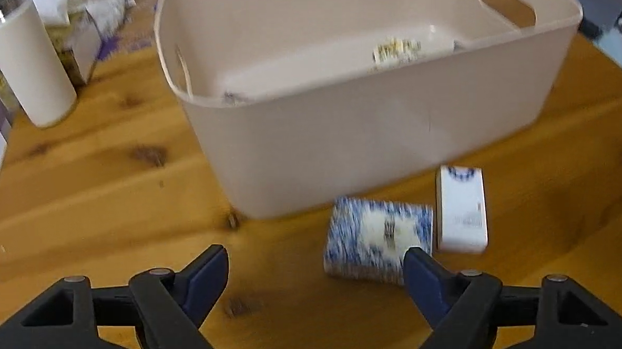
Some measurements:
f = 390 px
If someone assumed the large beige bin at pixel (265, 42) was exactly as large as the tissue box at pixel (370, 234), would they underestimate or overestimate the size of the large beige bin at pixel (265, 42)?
Underestimate
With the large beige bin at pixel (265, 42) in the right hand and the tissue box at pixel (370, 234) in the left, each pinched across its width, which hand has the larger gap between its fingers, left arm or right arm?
Right arm
